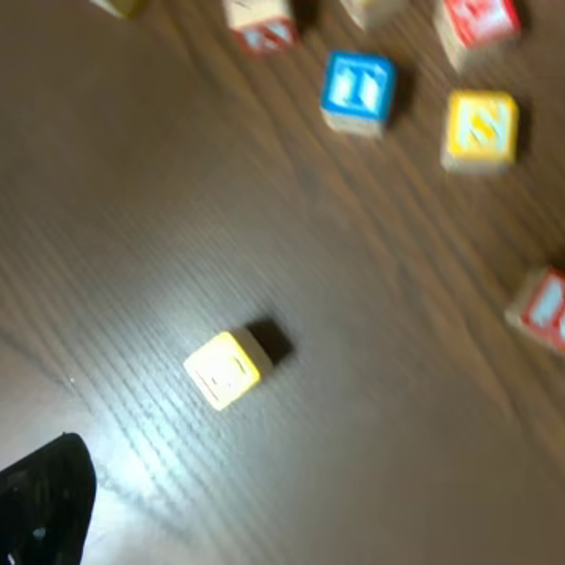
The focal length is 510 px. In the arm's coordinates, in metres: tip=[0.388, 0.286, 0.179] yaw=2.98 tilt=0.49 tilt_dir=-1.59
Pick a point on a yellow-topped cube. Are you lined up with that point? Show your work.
Yellow-topped cube: pixel (484, 115)
Going straight down, the gripper lands at: (361, 364)
Offset right in the image ≈ 0.060 m
Offset up in the image ≈ 0.123 m
Image right, in the arm's axes = (cos(yaw), sin(yaw)) = (cos(2.98), sin(2.98)) = (-0.987, 0.161)
Image up, in the arm's axes = (-sin(yaw), cos(yaw)) = (-0.161, -0.987)
Move = offset right × image right + offset up × image up = 0.060 × (-0.987, 0.161) + 0.123 × (-0.161, -0.987) = (-0.079, -0.112) m
Target = tip + move = (0.388, 0.286) + (-0.079, -0.112) = (0.309, 0.174) m
Distance to move = √((-0.079)² + (-0.112)²) = 0.137 m
Lined up (within 0.02 m)? 0.137 ≥ 0.02, so no
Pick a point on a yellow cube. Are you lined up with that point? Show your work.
Yellow cube: pixel (229, 363)
Going straight down, the gripper lands at: (361, 364)
Offset right in the image ≈ -0.065 m
Offset up in the image ≈ 0.003 m
Image right, in the arm's axes = (cos(yaw), sin(yaw)) = (cos(2.98), sin(2.98)) = (-0.987, 0.161)
Image up, in the arm's axes = (-sin(yaw), cos(yaw)) = (-0.161, -0.987)
Move = offset right × image right + offset up × image up = -0.065 × (-0.987, 0.161) + 0.003 × (-0.161, -0.987) = (0.064, -0.013) m
Target = tip + move = (0.388, 0.286) + (0.064, -0.013) = (0.452, 0.273) m
Distance to move = √(0.064² + (-0.013)²) = 0.065 m
Lined up (within 0.02 m)? 0.065 ≥ 0.02, so no
